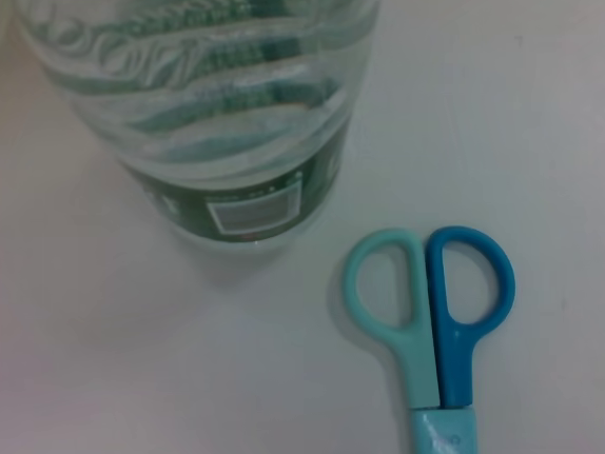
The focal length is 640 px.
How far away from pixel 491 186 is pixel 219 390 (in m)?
0.11

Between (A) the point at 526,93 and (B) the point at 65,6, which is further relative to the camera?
(A) the point at 526,93

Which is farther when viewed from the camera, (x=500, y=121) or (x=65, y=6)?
(x=500, y=121)

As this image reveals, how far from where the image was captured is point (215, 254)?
0.680 feet

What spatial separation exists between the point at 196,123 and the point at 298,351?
0.11 m

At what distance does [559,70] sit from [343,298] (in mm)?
109

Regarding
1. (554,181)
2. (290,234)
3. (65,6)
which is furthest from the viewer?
(554,181)

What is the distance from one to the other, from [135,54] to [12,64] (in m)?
0.15

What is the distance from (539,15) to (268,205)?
0.463 ft

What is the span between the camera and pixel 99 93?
0.10 m

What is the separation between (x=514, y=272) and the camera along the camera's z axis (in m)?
0.21

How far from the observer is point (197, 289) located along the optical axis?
8.06 inches

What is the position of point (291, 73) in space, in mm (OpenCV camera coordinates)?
(-2, -24, 100)

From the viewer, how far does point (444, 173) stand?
0.21 metres

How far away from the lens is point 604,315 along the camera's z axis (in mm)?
205

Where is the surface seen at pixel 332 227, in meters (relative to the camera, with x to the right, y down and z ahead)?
(0.010, 0.000, 0.210)

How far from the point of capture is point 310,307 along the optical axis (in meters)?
0.20

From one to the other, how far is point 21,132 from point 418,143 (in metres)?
0.13

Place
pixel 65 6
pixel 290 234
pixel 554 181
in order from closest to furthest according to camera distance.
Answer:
pixel 65 6 → pixel 290 234 → pixel 554 181

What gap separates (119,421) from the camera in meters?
0.20

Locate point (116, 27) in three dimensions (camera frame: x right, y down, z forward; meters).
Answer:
(-0.026, -0.028, 0.090)

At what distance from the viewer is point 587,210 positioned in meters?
0.21

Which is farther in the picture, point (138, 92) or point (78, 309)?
point (78, 309)
